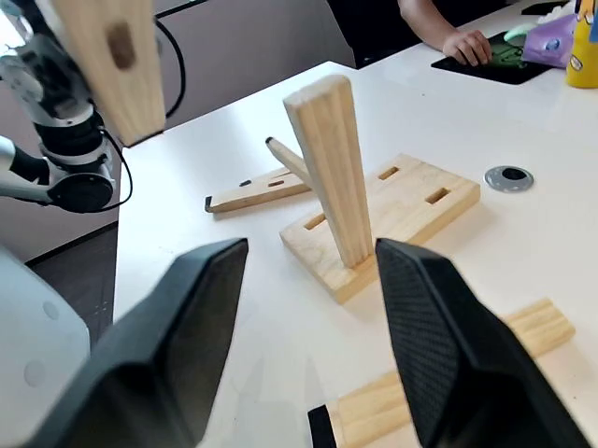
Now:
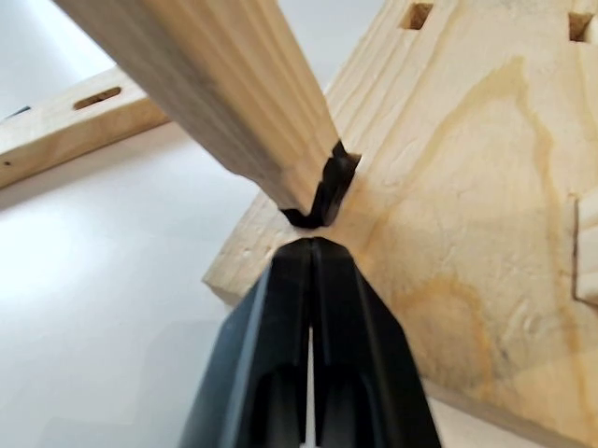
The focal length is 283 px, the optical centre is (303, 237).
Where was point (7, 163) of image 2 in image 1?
[245, 201]
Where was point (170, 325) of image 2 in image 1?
[286, 255]
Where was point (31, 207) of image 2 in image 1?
[249, 216]
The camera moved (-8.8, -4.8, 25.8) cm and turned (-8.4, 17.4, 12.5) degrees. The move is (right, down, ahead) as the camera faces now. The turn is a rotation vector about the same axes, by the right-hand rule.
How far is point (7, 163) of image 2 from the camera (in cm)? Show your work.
Same point in image 1: (245, 201)
Lens distortion: small
Corrected for the turn = (245, 201) rotated by (8.4, -17.4, -12.5) degrees = (131, 176)
Disparity in x = 131 − 7 = 124 px
Pixels from centre = 131 − 303 = -172 px
Depth = (focal length × move right − pixels from centre × move ahead) / disparity = (283 × (-8.8) − (-172) × 25.8) / 124 = (-2490.4 − (-4437.6)) / 124 = 1947.2 / 124 = 15.7 cm
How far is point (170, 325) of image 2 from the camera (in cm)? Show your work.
Same point in image 1: (286, 255)
Lens distortion: small
Corrected for the turn = (286, 255) rotated by (8.4, -17.4, -12.5) degrees = (196, 227)
Disparity in y = 227 − 325 = -98 px
Pixels from centre = 227 − 237 = -10 px
Depth = (focal length × move down − pixels from centre × move ahead) / disparity = (283 × (-4.8) − (-10) × 25.8) / (-98) = (-1358.4 − (-258)) / (-98) = -1100.4 / (-98) = 11.2 cm
